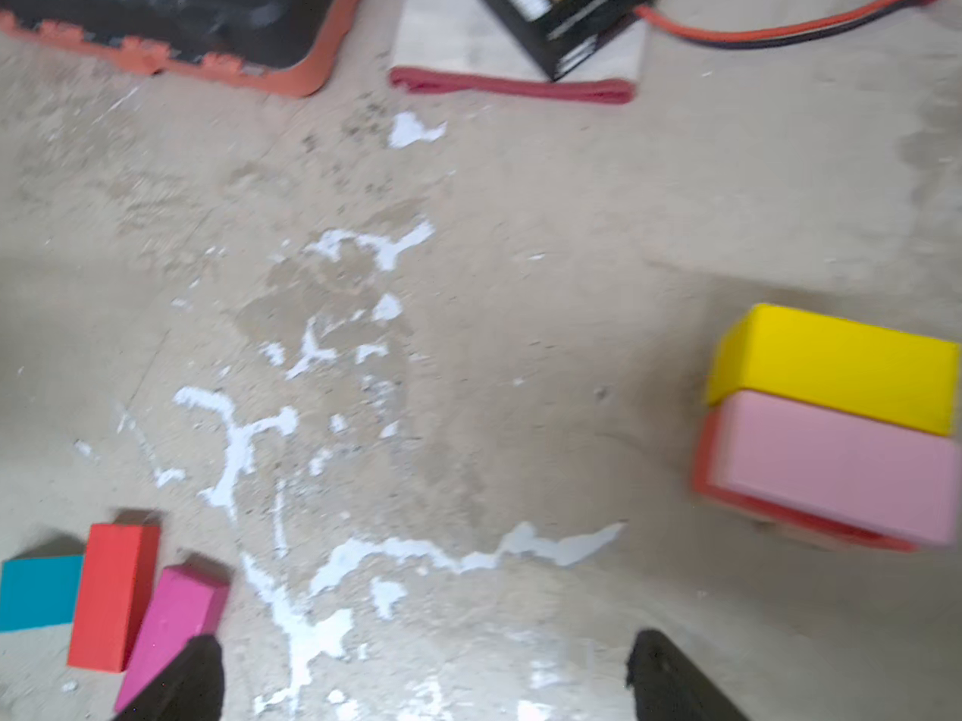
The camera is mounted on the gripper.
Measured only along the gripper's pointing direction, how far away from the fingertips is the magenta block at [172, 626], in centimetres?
Around 9.8 cm to go.
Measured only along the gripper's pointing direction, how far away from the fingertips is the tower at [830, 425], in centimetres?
Around 7.1 cm to go.
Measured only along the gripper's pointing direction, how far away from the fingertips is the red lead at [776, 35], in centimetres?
Around 22.9 cm to go.
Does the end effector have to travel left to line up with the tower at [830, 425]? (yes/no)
No.
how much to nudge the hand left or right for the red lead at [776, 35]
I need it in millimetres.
176 mm right, approximately.
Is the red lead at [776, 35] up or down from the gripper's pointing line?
To aim directly at the red lead at [776, 35], the end effector must shift, in its own frame, up.
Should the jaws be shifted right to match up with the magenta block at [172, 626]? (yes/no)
No.
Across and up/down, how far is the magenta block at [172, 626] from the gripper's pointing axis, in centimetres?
Move the gripper 11.0 cm left and 11.2 cm down.
